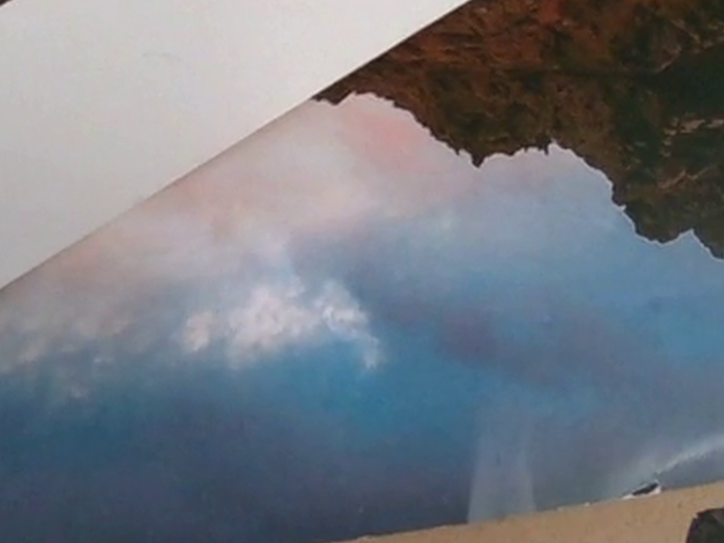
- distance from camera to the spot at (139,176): 180 millimetres
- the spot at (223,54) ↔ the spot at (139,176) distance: 32 millimetres
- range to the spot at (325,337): 186 millimetres
